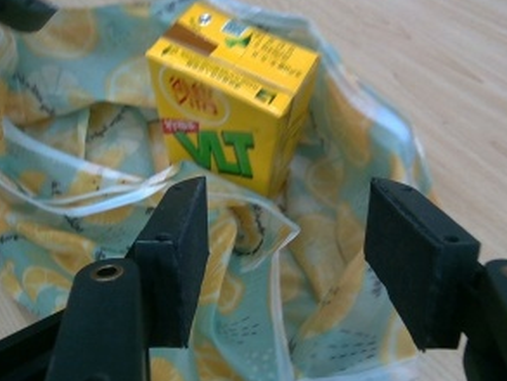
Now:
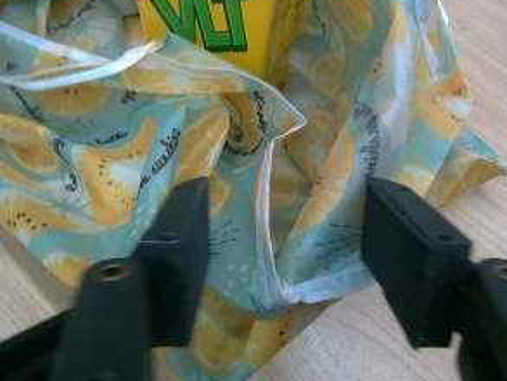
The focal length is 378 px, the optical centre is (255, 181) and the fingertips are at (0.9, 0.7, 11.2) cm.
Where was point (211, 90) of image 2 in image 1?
[220, 206]
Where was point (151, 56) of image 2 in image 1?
[170, 179]
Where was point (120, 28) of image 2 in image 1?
[145, 135]
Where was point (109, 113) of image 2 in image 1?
[136, 222]
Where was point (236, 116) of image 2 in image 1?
[238, 222]
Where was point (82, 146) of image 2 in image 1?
[115, 253]
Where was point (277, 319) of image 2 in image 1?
out of view
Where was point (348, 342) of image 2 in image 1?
out of view
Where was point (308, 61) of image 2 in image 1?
[307, 166]
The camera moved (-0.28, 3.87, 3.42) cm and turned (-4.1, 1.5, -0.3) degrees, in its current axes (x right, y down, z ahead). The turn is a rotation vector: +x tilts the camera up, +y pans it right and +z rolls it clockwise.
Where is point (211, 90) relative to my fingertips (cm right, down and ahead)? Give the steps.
Match in image 1: (220, 206)
Lens distortion: small
Without the rotation = (220, 206) rotated by (4.1, -1.5, 0.3) degrees = (210, 179)
Parallax in y = 179 - 90 = 89 px
Pixels from centre = 179 - 181 = -2 px
Depth = (focal length * move down - pixels from centre * move ahead) / parallax = (378 * 3.87 - (-2) * 3.42) / 89 = (1462.86 - (-6.84)) / 89 = 1469.7 / 89 = 16.5 cm
Right of the camera = (x - centre x) * depth / focal length = (211 - 255) * 16.5 / 378 = -1.9 cm
Down from the camera = (y - centre y) * depth / focal length = (90 - 181) * 16.5 / 378 = -4.0 cm
Offset = (right, down, depth) - fingertips = (-1.9, -4.0, 16.5) - (0.9, 0.7, 11.2) = (-2.8, -4.7, 5.3) cm
Would the fingertips close on that exact spot? no
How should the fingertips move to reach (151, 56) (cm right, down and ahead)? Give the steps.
Match in image 1: (170, 179)
Lens distortion: small
Without the rotation = (170, 179) rotated by (4.1, -1.5, 0.3) degrees = (159, 151)
Parallax in y = 151 - 56 = 95 px
Pixels from centre = 151 - 181 = -30 px
Depth = (focal length * move down - pixels from centre * move ahead) / parallax = (378 * 3.87 - (-30) * 3.42) / 95 = (1462.86 - (-102.6)) / 95 = 1565.46 / 95 = 16.5 cm
Right of the camera = (x - centre x) * depth / focal length = (151 - 255) * 16.5 / 378 = -4.5 cm
Down from the camera = (y - centre y) * depth / focal length = (56 - 181) * 16.5 / 378 = -5.5 cm
Offset = (right, down, depth) - fingertips = (-4.5, -5.5, 16.5) - (0.9, 0.7, 11.2) = (-5.4, -6.2, 5.3) cm
Would the fingertips close on that exact spot? no
